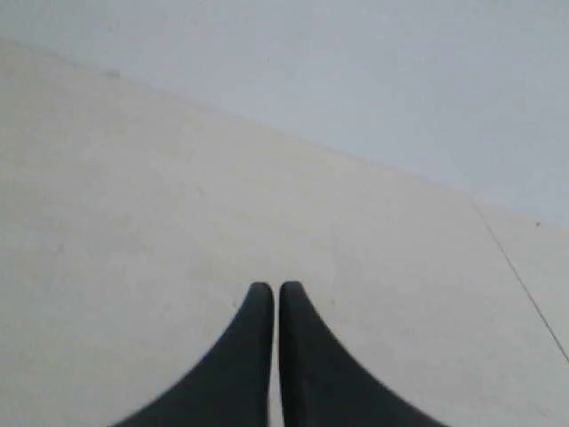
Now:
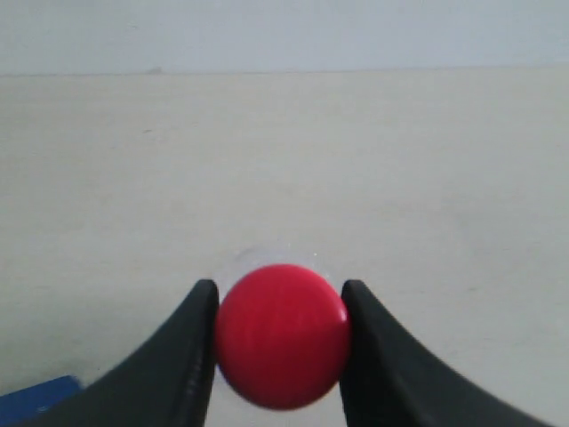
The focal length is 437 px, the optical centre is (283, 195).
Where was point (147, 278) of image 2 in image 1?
[42, 208]
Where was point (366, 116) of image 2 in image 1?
[289, 163]
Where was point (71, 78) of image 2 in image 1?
[39, 56]
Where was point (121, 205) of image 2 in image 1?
[43, 151]
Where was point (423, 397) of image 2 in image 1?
on the gripper
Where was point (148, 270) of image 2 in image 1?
[47, 203]
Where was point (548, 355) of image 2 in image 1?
[381, 362]
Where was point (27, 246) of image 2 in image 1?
out of view
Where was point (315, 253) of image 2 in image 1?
[208, 237]
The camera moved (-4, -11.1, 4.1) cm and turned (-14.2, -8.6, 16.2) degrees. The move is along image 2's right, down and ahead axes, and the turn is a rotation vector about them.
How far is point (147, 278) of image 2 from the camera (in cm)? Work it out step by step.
Same point in image 1: (42, 208)
Lens distortion: small
Corrected for the turn = (42, 208) rotated by (14.2, 8.6, -16.2) degrees = (117, 157)
Disparity in y = 157 − 278 = -121 px
Pixels from centre = 157 − 195 = -38 px
Depth = (focal length × move down − pixels from centre × move ahead) / disparity = (437 × (-11.1) − (-38) × 4.1) / (-121) = (-4850.7 − (-155.8)) / (-121) = -4694.9 / (-121) = 38.8 cm
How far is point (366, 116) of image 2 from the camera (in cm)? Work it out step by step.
Same point in image 1: (289, 163)
Lens distortion: small
Corrected for the turn = (289, 163) rotated by (14.2, 8.6, -16.2) degrees = (331, 40)
Disparity in y = 40 − 116 = -76 px
Pixels from centre = 40 − 195 = -155 px
Depth = (focal length × move down − pixels from centre × move ahead) / disparity = (437 × (-11.1) − (-155) × 4.1) / (-76) = (-4850.7 − (-635.5)) / (-76) = -4215.2 / (-76) = 55.5 cm
